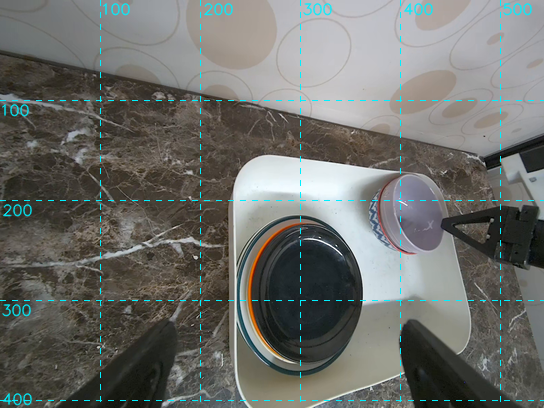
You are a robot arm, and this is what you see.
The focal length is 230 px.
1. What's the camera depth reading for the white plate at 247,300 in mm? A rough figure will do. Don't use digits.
Two hundred fifty-eight millimetres.
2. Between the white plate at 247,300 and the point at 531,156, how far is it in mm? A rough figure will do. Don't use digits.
Three hundred ninety-six millimetres.
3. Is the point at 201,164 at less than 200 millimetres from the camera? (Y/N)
N.
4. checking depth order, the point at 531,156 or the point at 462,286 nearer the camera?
The point at 531,156.
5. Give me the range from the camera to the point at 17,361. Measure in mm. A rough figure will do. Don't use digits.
Two hundred twenty-six millimetres.
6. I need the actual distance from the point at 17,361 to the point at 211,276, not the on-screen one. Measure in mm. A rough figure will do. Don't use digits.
One hundred seventy-eight millimetres.
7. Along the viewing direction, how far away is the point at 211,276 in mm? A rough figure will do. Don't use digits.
Two hundred ninety-seven millimetres.
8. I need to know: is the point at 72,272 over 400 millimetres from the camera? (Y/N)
N.
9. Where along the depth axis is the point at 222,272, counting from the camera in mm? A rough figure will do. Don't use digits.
Three hundred two millimetres.
